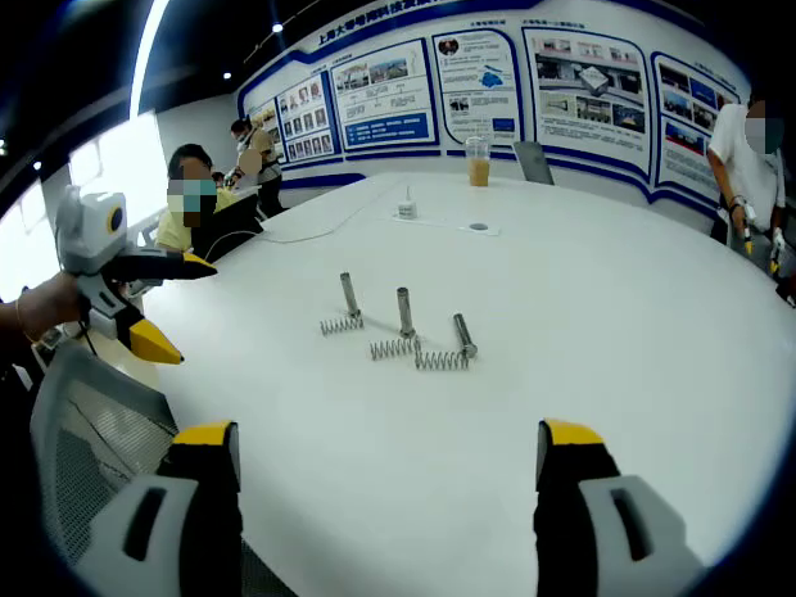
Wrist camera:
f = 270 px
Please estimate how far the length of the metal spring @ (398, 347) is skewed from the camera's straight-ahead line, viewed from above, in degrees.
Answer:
82
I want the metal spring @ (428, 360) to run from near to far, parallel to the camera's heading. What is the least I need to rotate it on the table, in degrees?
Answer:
78
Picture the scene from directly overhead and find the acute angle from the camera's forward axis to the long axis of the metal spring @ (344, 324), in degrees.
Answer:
87
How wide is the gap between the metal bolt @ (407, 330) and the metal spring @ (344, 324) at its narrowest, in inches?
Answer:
2
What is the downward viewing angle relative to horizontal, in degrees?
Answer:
35
